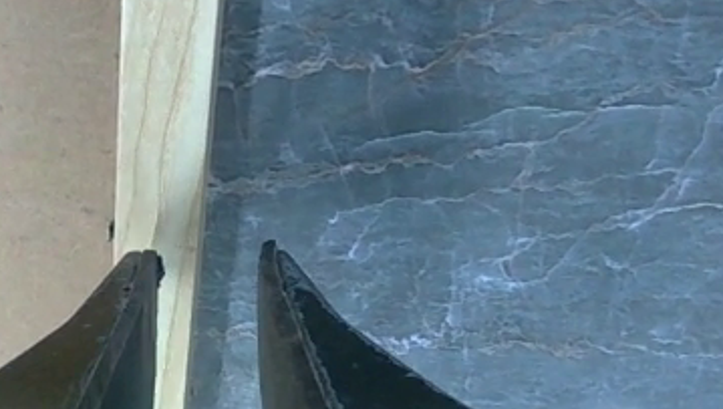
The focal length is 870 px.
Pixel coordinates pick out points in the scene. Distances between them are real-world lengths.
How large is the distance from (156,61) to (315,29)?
29 millimetres

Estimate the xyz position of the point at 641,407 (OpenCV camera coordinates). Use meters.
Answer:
(0.057, 0.042, 0.196)

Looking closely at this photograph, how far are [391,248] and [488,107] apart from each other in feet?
0.111

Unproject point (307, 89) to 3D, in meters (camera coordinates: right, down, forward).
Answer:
(-0.010, -0.021, 0.156)

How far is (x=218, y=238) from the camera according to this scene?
171 mm

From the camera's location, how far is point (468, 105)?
0.160 m

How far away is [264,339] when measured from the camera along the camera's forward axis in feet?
0.418

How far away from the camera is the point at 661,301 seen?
18.3 cm

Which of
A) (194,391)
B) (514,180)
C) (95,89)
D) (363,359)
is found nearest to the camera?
(363,359)

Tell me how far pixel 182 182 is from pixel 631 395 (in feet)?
0.353

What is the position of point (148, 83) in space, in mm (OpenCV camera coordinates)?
(-35, -20, 139)

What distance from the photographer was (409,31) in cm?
15.2

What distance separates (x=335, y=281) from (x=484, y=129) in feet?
0.139

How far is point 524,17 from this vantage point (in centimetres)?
15.2

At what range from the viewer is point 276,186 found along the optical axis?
166mm

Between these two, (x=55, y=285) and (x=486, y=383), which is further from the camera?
(x=486, y=383)

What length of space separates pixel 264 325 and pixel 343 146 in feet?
0.153

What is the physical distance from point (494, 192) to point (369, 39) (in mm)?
39

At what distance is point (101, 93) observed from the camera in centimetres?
14.7

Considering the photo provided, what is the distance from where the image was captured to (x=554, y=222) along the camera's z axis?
0.567 ft

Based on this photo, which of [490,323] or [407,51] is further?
[490,323]

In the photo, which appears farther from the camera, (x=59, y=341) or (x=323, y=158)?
(x=323, y=158)

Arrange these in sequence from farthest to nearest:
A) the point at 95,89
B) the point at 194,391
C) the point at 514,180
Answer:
the point at 194,391 → the point at 514,180 → the point at 95,89
